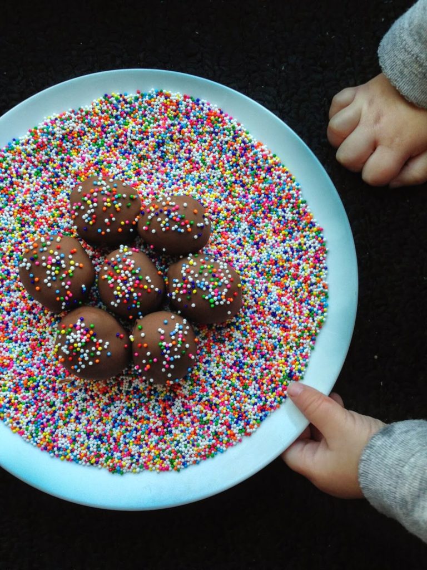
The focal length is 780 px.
what depth is the chocolate truffle at (x=56, y=272) at 0.336m
Camera-to-point (x=405, y=182) range? 0.383m
Q: distance between the chocolate truffle at (x=56, y=272) and point (x=282, y=108)? 0.142m
How far apart are point (x=80, y=281) and point (x=205, y=331) in real space, point to point? 0.062m
Quick sanity check: point (x=80, y=281) more than 0.8m out from the camera? no
